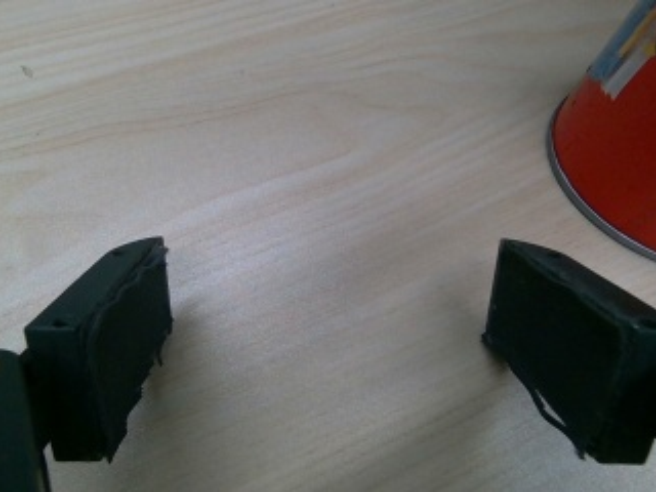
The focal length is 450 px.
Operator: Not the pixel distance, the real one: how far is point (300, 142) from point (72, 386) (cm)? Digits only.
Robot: 9.3
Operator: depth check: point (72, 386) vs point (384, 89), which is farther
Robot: point (384, 89)
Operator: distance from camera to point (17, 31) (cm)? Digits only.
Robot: 14.8
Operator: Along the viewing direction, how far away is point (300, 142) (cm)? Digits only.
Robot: 13.2
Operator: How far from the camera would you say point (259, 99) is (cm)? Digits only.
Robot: 13.9
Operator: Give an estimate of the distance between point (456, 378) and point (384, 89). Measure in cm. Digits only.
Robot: 9.1
